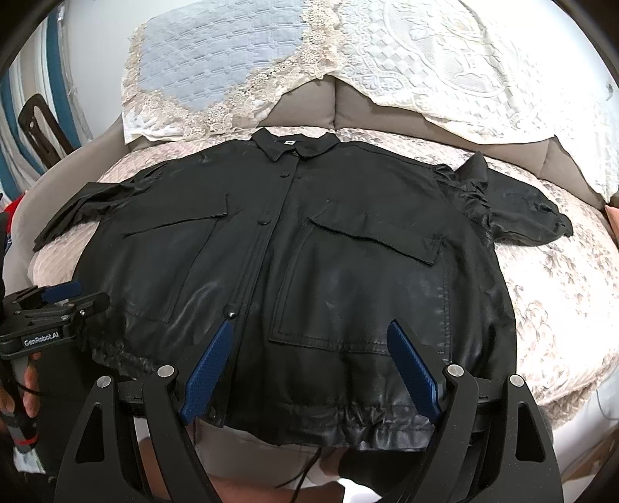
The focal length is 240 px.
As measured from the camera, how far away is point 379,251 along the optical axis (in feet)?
0.801

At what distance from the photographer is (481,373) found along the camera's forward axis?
15.1cm

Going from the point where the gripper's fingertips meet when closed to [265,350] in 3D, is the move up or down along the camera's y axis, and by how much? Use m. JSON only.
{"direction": "down", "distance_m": 0.038}

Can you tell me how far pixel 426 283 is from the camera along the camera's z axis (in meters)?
0.215

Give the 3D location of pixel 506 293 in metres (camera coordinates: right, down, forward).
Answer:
(0.213, 0.037, 0.190)

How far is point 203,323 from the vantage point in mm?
205

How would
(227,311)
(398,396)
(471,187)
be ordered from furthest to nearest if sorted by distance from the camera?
(471,187)
(227,311)
(398,396)

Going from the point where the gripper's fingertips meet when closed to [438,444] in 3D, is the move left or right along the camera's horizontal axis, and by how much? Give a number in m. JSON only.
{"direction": "right", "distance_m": 0.033}

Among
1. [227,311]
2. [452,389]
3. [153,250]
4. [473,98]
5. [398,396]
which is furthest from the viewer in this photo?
[473,98]

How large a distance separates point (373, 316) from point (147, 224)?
0.309 metres

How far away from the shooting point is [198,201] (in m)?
0.328

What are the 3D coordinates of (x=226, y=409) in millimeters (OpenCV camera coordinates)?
(-69, 128, 167)

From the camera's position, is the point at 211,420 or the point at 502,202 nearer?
the point at 211,420

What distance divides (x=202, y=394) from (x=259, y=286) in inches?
6.34

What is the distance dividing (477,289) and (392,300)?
0.322 ft

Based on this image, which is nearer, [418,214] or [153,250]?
[153,250]

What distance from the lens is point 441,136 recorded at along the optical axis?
491 millimetres

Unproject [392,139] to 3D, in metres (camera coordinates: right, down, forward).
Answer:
(0.206, -0.294, 0.511)

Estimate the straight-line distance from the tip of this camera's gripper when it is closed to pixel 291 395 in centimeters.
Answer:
7.9

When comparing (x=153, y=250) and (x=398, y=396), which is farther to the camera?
(x=153, y=250)

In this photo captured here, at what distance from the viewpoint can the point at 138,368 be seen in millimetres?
193

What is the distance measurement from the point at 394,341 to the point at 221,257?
202 millimetres

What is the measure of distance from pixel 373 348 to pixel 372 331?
0.59 inches

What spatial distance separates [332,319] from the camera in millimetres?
197

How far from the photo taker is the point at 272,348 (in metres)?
0.184

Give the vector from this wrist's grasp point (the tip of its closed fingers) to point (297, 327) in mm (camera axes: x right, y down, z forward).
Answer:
(-10, 20, 65)

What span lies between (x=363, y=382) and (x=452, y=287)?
0.432ft
